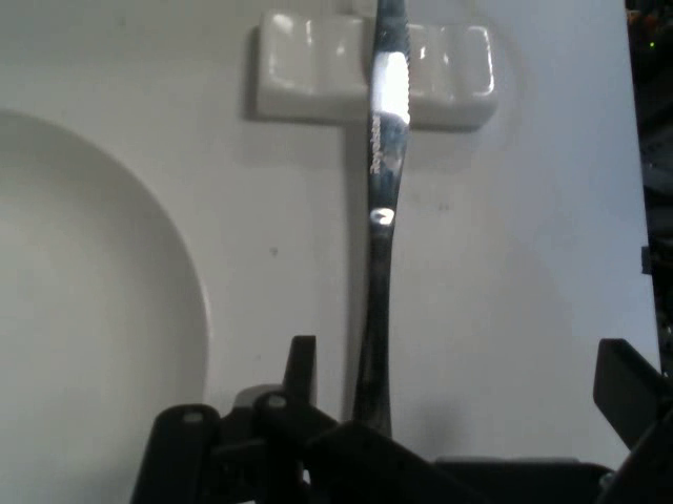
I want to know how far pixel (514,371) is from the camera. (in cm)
26.9 centimetres
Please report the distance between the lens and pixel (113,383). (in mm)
237 millimetres
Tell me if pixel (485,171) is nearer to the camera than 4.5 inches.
no
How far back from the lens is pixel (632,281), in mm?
287 millimetres
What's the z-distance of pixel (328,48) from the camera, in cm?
26.8 centimetres
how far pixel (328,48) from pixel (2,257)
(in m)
0.152 metres
